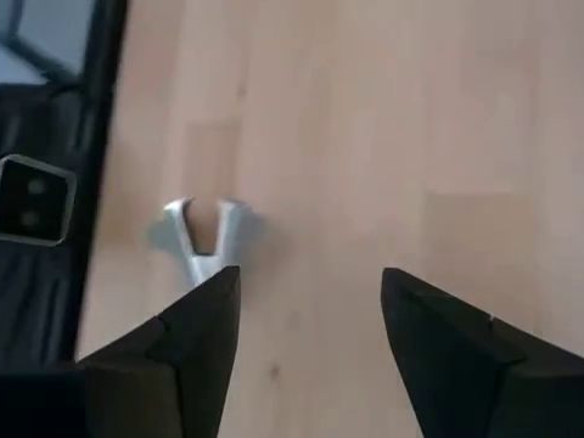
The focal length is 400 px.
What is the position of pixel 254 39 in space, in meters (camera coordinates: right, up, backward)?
(-0.021, 0.100, -0.219)

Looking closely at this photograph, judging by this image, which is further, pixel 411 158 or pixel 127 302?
pixel 127 302

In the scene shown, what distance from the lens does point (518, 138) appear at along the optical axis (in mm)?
168

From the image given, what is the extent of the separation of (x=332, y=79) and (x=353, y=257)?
0.090m

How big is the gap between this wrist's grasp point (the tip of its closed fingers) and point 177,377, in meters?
0.058

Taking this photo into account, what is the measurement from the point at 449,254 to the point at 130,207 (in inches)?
6.77

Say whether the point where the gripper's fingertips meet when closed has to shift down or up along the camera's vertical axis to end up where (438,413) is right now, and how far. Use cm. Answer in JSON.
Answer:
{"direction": "down", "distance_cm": 2.0}

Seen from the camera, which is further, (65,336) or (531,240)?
(65,336)

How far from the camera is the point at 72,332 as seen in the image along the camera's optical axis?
224 mm

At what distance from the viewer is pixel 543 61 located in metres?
0.170

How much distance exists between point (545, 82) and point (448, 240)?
7.8 cm

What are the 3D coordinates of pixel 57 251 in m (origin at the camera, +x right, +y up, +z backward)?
(-0.136, -0.019, -0.224)

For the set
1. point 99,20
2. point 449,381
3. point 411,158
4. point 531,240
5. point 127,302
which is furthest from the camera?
point 99,20

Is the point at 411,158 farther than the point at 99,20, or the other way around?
the point at 99,20

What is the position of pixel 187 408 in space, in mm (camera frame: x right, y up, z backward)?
(-17, -30, -63)

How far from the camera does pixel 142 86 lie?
0.239 metres

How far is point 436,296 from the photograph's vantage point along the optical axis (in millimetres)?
86

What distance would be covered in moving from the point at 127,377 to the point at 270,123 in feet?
0.582

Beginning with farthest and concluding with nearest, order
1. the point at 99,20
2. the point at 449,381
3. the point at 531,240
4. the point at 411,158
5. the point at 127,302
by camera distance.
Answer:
the point at 99,20 → the point at 127,302 → the point at 411,158 → the point at 531,240 → the point at 449,381

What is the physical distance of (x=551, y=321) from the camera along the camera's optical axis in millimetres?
153

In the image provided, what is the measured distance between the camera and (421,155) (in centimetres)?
18.0

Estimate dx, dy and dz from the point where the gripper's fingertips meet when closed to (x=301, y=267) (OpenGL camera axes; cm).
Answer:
(-0.3, -0.5, -7.9)

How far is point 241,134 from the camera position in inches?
8.31

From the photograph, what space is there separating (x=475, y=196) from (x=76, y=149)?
0.221 metres

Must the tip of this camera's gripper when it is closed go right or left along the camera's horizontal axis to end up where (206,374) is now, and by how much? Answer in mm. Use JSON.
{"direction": "left", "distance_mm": 23}

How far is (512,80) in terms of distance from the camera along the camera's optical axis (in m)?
0.173

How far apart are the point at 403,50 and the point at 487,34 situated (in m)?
0.036
